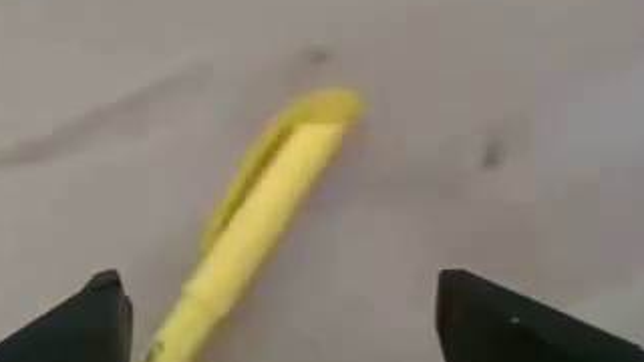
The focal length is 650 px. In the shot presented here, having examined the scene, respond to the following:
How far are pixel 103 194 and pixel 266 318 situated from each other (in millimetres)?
50

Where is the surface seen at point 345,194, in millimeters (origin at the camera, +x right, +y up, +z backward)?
(5, -3, -164)

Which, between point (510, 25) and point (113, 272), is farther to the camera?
point (510, 25)

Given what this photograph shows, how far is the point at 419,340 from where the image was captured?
0.159m

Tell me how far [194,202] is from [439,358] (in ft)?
0.226

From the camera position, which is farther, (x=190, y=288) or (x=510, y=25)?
(x=510, y=25)

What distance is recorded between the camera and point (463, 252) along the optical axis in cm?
16.6

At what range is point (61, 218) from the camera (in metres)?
0.150

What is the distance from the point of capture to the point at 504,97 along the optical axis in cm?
17.9

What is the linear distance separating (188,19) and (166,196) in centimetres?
4.9

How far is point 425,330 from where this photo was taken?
0.160m

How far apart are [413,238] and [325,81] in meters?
0.046

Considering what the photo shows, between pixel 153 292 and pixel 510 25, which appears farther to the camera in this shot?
pixel 510 25

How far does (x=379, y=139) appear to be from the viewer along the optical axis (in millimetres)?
170

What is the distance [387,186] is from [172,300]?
0.060m

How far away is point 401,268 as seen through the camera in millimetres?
162

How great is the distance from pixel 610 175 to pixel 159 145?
115 mm

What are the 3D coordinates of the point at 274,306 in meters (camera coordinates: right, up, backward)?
(-0.012, -0.030, -0.154)

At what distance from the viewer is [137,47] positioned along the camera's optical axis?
0.542 ft

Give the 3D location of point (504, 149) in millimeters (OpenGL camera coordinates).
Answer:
(45, 8, -175)

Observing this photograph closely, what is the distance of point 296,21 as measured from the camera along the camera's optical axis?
6.87 inches
